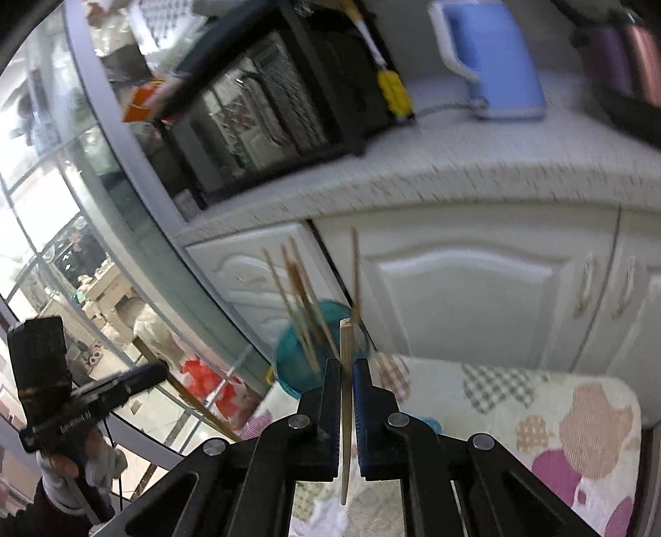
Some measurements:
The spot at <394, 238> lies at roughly 37.3 cm from the camera.
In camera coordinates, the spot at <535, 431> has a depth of 20.7 cm.
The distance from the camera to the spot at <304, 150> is 44.6 cm.
